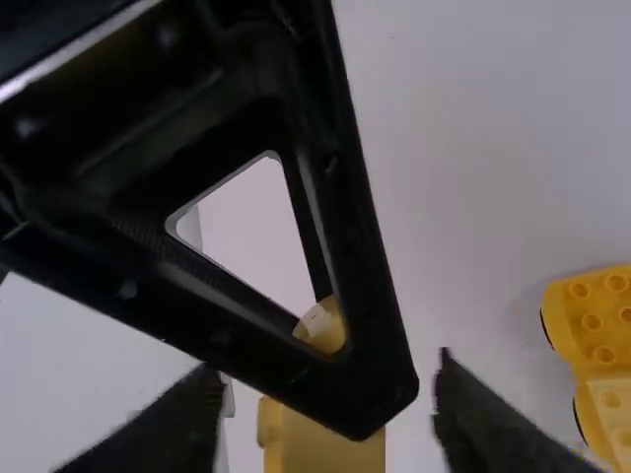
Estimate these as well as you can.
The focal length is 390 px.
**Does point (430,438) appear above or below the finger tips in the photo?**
Below

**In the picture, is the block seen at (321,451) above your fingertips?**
No

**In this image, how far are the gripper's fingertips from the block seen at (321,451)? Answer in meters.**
Roughly 0.016 m

